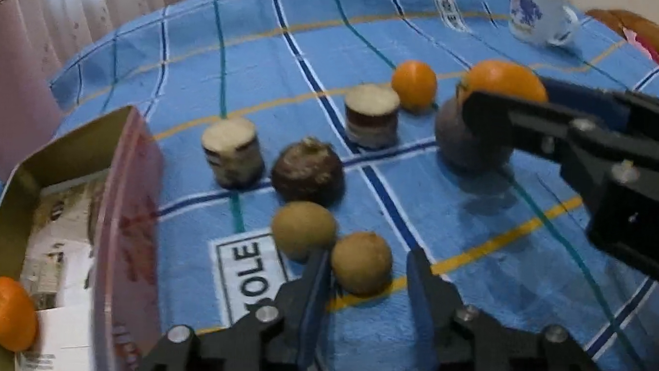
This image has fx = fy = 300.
Imagine wiping the image blank with a sideways stroke beginning at the left border. Does the white mug vanish ahead of the centre point?
Answer:
no
Moving the white mug and the brown round fruit @ (361, 259) only sideways so that one eclipses the other as seen from the camera, which does the eclipsing, the white mug or the brown round fruit @ (361, 259)?
Answer:
the brown round fruit
Imagine looking back at the camera from the far side of the scene. Would the white mug be on your right or left compared to the brown round fruit @ (361, 259)?
Answer:
left
If the white mug were put where the brown round fruit @ (361, 259) is and the brown round fruit @ (361, 259) where the white mug is, would the brown round fruit @ (361, 259) be moving toward the camera?
Answer:
no
